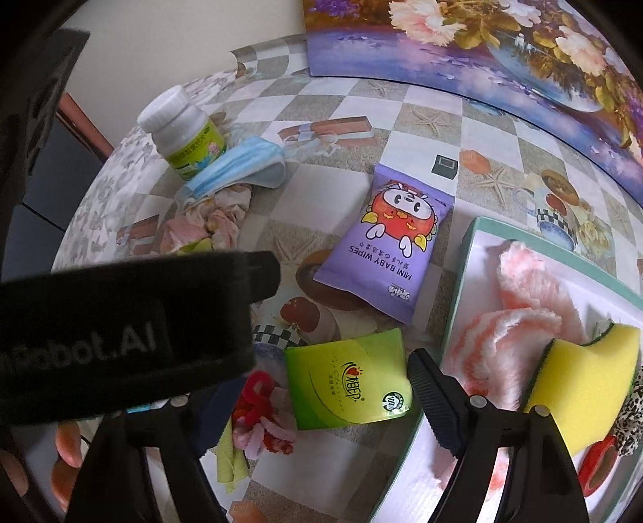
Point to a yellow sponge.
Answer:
[583, 382]

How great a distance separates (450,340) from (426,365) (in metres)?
0.046

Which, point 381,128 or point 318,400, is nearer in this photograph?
point 318,400

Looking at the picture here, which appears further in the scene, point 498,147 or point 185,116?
point 498,147

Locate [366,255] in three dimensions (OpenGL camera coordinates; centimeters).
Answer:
(2.4, 1.6, -14.3)

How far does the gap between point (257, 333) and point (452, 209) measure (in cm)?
16.5

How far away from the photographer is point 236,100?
277 mm

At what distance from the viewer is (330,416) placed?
0.377 ft

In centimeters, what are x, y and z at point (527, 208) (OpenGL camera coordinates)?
(16.7, 6.2, -14.7)

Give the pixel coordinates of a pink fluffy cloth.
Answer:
(515, 322)

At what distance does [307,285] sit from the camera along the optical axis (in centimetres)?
16.3

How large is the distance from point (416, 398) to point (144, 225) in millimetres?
309

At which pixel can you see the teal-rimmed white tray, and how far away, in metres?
(466, 257), 0.117 metres

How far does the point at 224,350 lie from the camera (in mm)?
34

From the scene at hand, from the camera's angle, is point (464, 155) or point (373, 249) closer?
point (373, 249)

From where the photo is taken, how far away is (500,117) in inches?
7.13

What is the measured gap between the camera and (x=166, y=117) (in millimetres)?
135

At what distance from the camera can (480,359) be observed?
9.4 cm

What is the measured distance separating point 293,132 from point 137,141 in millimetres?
396

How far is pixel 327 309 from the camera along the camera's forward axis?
0.512 feet

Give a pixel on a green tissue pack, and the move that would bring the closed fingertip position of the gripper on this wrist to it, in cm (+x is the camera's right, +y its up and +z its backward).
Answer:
(350, 378), offset (1.1, -1.1, 1.2)
